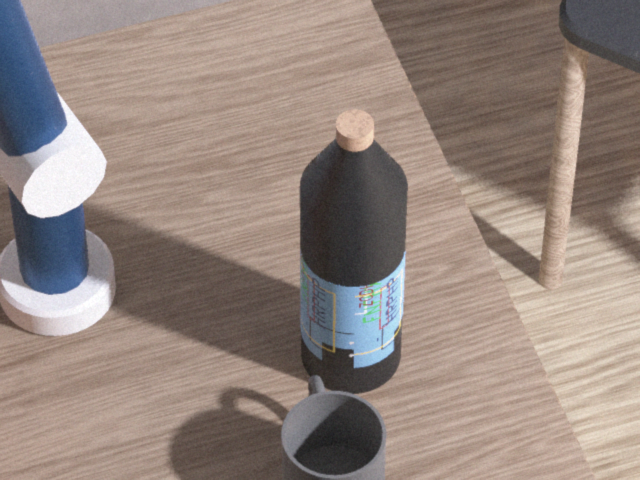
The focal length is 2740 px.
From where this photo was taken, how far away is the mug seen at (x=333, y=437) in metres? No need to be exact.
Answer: 2.3
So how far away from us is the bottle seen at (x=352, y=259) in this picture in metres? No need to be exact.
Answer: 2.2
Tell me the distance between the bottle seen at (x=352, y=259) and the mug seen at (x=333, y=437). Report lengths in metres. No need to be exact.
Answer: 0.2
